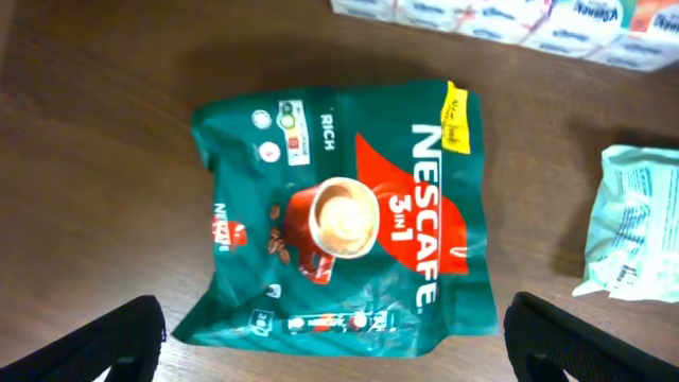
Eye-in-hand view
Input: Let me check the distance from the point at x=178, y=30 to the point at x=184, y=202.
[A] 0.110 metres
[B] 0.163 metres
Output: B
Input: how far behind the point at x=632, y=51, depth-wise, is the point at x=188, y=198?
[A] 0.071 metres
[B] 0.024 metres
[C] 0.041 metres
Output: A
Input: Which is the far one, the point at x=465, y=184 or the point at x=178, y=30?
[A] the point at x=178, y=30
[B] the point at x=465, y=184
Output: A
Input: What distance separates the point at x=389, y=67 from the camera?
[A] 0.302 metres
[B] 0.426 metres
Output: A
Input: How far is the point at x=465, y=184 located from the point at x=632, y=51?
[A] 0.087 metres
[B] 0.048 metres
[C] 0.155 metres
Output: C
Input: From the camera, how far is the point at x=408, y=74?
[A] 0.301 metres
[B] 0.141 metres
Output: A
